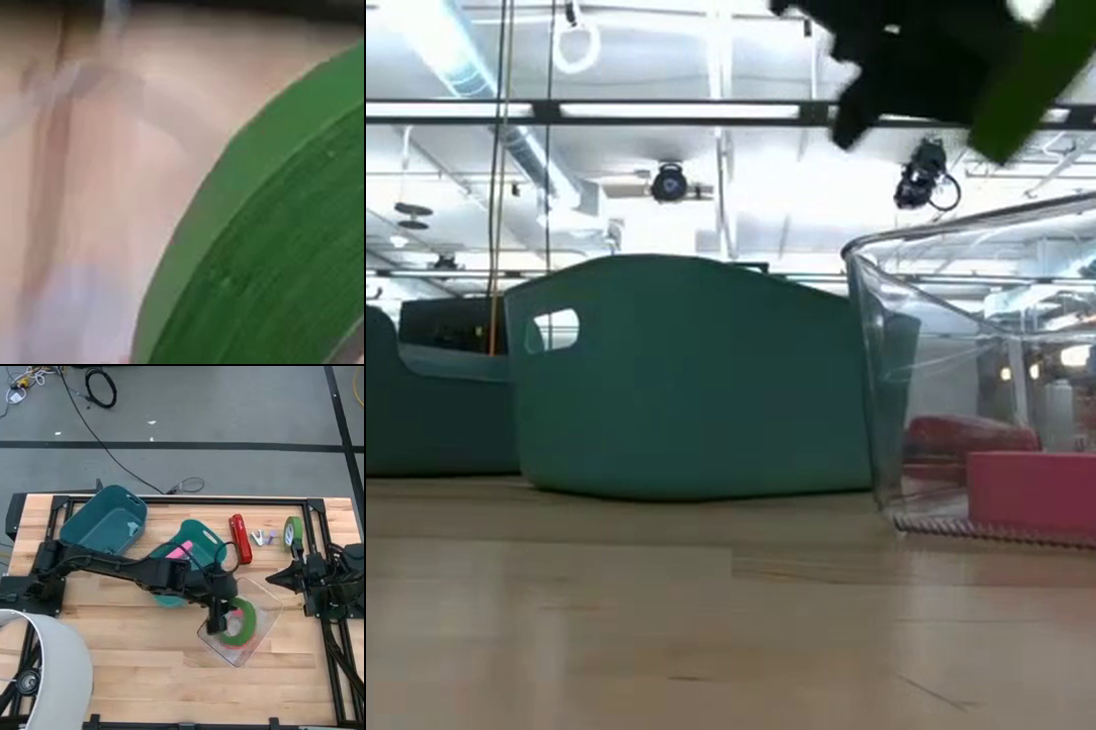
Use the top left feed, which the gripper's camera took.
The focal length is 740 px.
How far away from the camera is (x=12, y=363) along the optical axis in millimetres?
297

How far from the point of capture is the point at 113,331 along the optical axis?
0.313 m

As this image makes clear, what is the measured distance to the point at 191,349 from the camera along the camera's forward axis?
0.081 metres

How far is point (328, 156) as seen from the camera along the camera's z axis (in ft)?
0.252

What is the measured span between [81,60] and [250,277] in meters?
0.338

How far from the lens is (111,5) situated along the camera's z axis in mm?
413

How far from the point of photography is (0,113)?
37.4 centimetres

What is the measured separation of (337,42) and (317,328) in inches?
14.95

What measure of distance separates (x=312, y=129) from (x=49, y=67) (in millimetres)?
333

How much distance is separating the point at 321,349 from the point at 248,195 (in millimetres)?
19

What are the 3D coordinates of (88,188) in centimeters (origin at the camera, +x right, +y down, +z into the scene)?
(-4.5, 0.4, 35.6)

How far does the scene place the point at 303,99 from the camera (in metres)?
0.091

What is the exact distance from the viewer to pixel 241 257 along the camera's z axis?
0.259 ft

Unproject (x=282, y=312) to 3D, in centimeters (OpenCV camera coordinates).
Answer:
(1.1, 1.4, 8.0)

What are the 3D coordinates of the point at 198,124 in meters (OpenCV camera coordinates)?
(0.008, -0.028, 0.390)

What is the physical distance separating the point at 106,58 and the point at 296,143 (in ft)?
1.109

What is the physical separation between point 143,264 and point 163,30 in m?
0.150

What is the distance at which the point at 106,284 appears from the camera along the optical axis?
327mm
